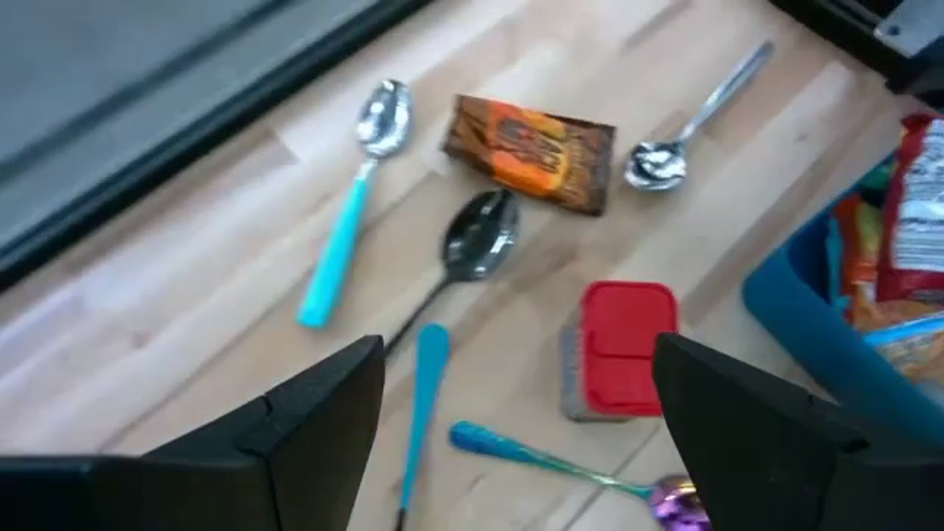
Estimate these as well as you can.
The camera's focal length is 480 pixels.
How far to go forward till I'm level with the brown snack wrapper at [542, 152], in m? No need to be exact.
0.26
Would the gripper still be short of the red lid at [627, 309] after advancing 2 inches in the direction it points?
Yes.
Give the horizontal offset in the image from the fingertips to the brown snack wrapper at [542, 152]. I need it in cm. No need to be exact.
right by 4
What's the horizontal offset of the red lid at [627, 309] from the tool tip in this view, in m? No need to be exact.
right by 0.06
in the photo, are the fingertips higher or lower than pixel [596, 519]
Higher.
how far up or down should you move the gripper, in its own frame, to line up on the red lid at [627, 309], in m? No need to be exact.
down by 0.04
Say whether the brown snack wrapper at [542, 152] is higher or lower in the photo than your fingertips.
Higher.
